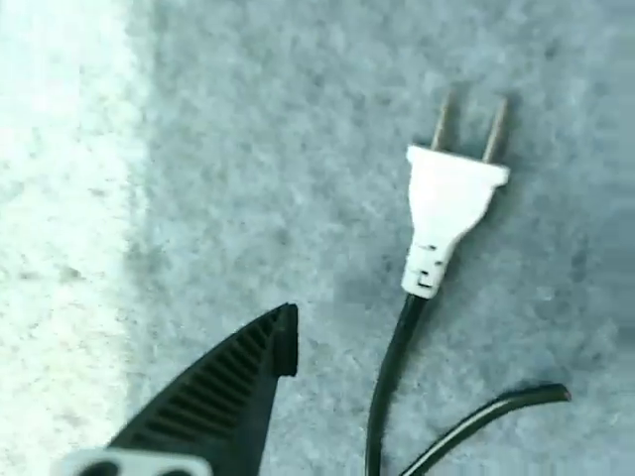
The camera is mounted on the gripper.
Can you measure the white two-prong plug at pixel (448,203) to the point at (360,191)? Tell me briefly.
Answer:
That's roughly 1 inch.
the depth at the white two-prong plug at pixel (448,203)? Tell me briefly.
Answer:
Around 5 inches.
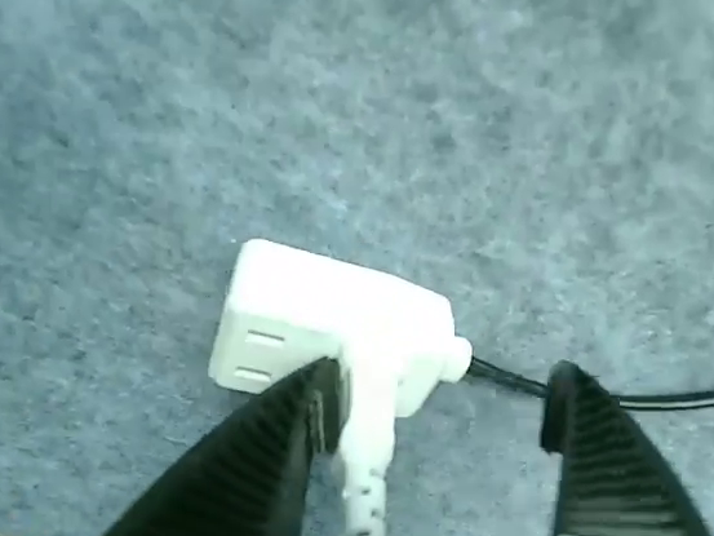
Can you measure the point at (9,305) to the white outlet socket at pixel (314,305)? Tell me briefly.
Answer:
That's roughly 3 inches.
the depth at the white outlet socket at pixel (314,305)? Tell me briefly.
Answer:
Around 5 inches.
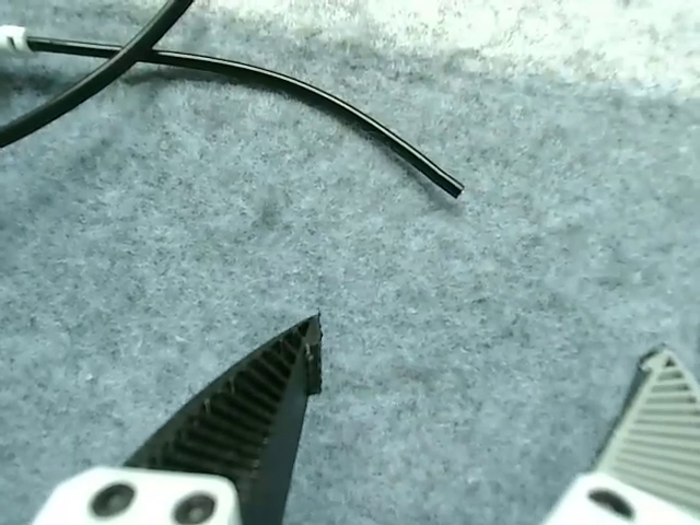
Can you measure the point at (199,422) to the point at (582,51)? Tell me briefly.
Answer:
That's roughly 5 inches.
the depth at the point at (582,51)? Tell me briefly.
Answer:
Around 5 inches.
